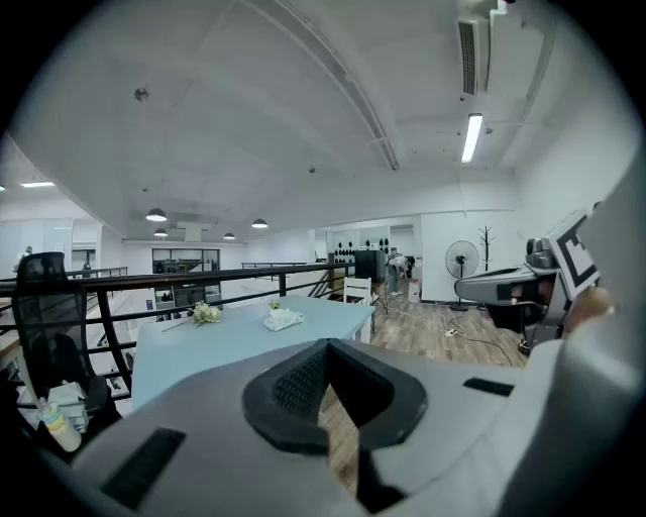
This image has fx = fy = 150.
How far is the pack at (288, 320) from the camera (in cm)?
73.1
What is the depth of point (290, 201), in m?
4.970
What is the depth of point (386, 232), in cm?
537.0
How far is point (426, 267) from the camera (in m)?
3.228
